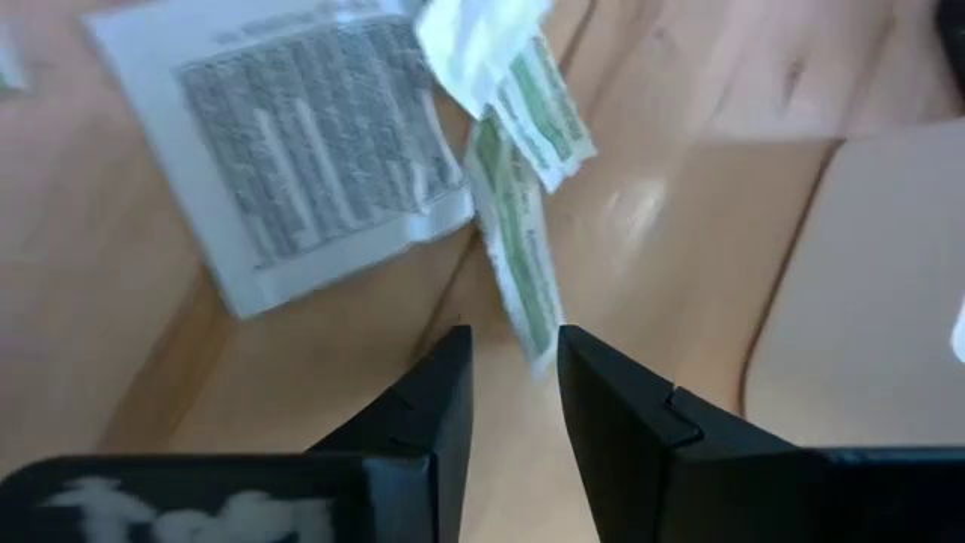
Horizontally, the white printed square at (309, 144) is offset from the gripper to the left.
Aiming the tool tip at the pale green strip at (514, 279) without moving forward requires 0.2 cm left and 1.3 cm up.
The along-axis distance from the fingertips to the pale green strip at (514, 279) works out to 0.9 cm.
